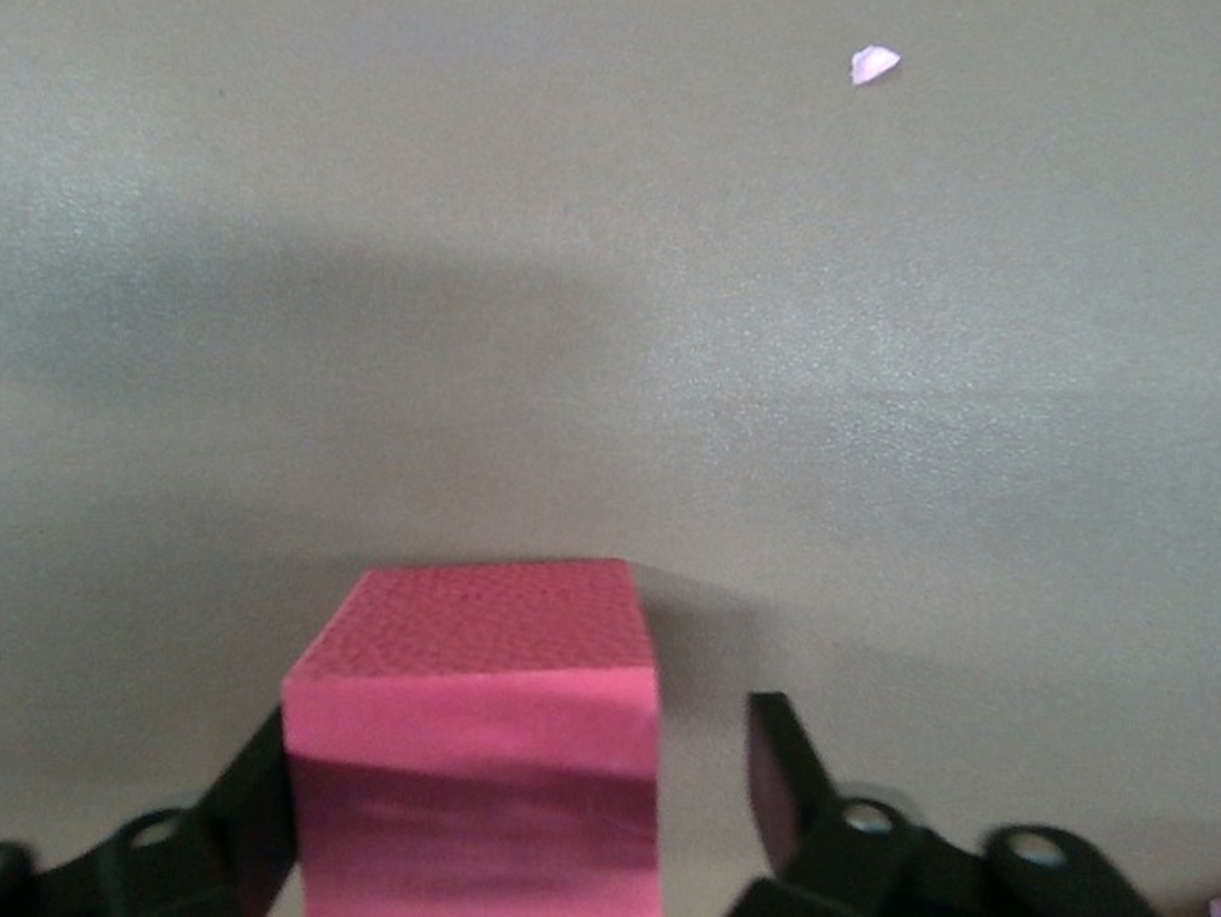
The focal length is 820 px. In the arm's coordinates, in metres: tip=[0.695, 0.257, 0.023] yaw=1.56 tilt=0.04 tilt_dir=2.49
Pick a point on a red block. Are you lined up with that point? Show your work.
Red block: at (479, 748)
Where the gripper would land: (536, 712)
Error right in the image: about -0.007 m
Error up in the image: about 0.013 m (measured parallel to the ground, though from here the point appears below the landing spot)
Image right, in the arm's axes = (cos(yaw), sin(yaw)) = (cos(1.56), sin(1.56)) = (0.011, 1.000)
Image up, in the arm's axes = (-sin(yaw), cos(yaw)) = (-1.000, 0.011)
Move = error right * image right + error up * image up = -0.007 * (0.011, 1.000) + 0.013 * (-1.000, 0.011) = (-0.013, -0.007) m
Target = tip + move = (0.695, 0.257) + (-0.013, -0.007) = (0.682, 0.250) m
Length of the move = sqrt((-0.013)^2 + (-0.007)^2) = 0.015 m
Lined up (within 0.02 m)? 0.015 < 0.02, so yes
